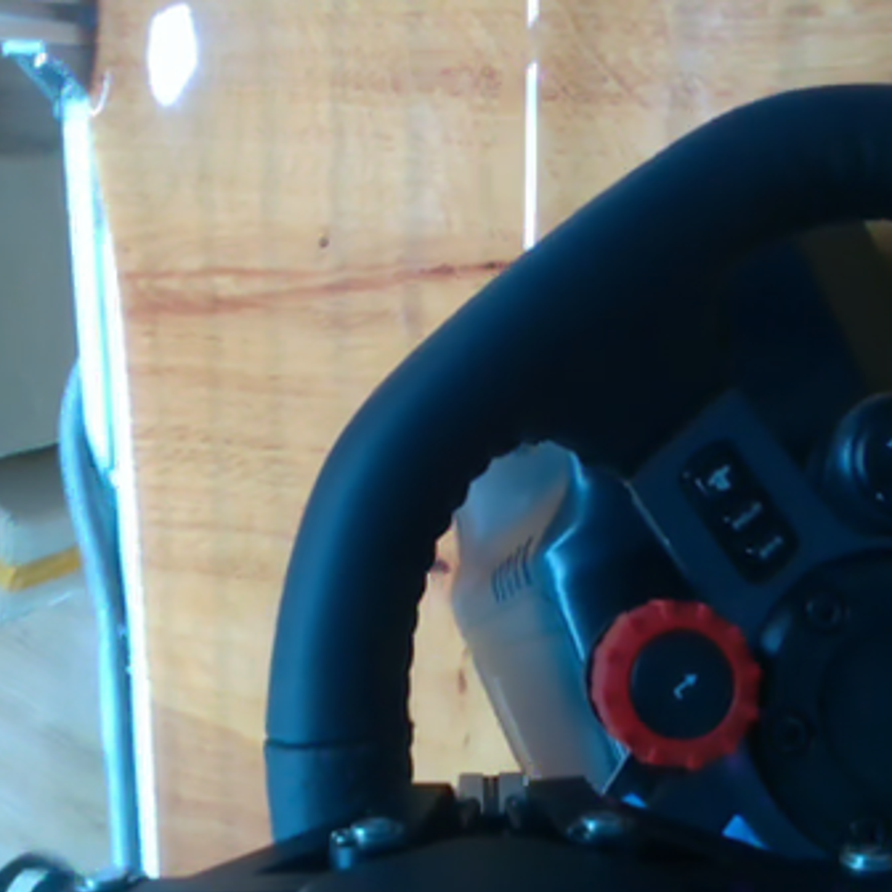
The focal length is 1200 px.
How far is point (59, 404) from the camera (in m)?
1.647
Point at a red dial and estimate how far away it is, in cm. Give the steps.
Position in the image: (662, 627)
Endpoints: (594, 677), (758, 692)
Apparent size = √((758 − 594)² + (692 − 677)²) = 165 px
Real size ≈ 3.6 cm
Distance from the camera = focal length × real size / apparent size = 1200 × 3.6 / 165 = 26.2 cm
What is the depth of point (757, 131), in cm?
25.5
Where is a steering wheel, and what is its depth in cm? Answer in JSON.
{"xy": [566, 359], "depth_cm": 25.2}
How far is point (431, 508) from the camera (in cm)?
24.6
